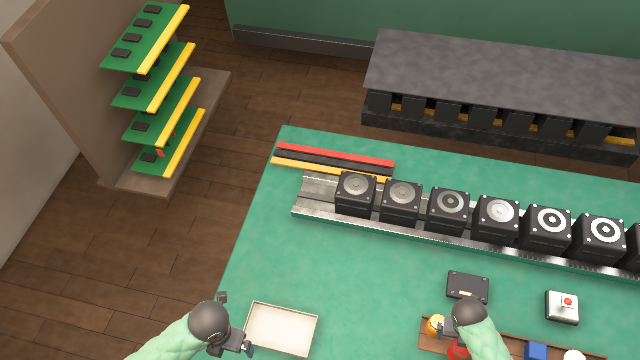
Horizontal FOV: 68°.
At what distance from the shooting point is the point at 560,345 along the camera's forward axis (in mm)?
1441

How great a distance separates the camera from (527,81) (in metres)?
1.774

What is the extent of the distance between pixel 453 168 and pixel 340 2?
122.2 centimetres

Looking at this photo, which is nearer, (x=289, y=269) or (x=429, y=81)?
(x=289, y=269)

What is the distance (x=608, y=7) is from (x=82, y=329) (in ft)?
9.643

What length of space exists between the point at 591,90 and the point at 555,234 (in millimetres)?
610

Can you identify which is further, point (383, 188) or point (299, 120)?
point (299, 120)

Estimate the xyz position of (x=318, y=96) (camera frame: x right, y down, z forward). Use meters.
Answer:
(-0.010, -0.554, 3.128)

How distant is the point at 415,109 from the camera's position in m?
1.826

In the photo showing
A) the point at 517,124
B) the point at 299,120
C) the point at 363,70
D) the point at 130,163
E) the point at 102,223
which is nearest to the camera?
the point at 517,124

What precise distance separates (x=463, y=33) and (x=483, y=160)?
3.175 ft

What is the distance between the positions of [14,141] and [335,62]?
6.561ft

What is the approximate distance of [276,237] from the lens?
1.698 m

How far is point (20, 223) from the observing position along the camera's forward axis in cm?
258.7

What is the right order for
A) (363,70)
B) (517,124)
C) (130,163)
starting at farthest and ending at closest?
1. (363,70)
2. (130,163)
3. (517,124)

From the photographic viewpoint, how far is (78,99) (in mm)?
1544

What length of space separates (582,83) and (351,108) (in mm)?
1514

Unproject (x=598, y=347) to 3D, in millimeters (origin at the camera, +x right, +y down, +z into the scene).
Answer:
(846, 509, 1433)

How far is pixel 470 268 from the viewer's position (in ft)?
5.238

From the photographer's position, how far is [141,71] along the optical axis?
59.80 inches

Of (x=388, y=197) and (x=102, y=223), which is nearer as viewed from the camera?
(x=388, y=197)

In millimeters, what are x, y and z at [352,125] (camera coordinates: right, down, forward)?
(205, -343, 2970)

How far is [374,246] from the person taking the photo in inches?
65.33
